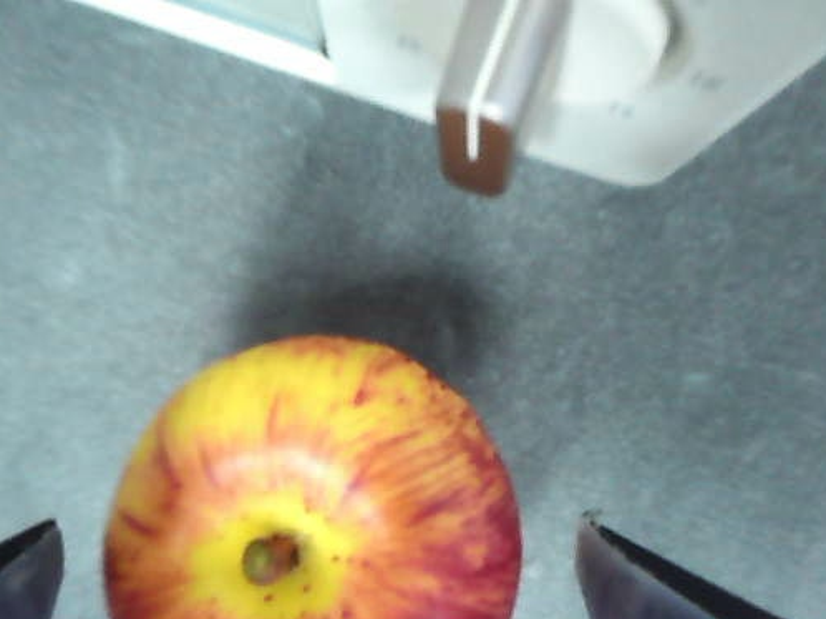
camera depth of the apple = 4.2 in
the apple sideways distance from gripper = left by 0.1 in
